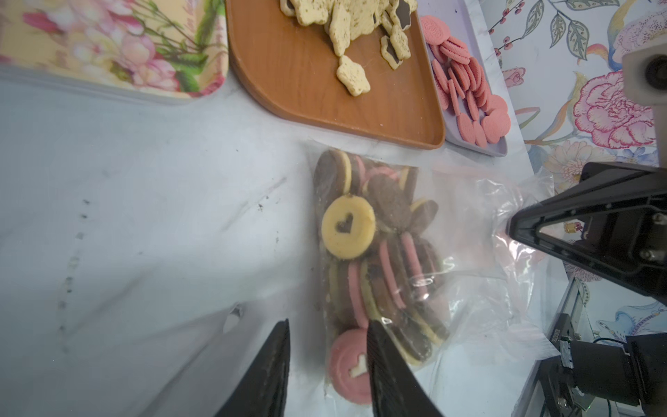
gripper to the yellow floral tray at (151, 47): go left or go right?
Left
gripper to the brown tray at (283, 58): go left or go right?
Left
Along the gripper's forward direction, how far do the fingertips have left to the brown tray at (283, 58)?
110 mm
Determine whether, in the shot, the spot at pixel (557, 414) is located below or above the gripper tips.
Below
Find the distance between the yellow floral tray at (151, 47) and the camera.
104 mm
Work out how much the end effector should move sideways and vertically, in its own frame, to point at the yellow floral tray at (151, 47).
80 mm left; 99 mm up
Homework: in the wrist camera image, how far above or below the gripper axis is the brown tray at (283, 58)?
98 mm up
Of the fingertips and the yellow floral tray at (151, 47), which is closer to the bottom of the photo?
The fingertips
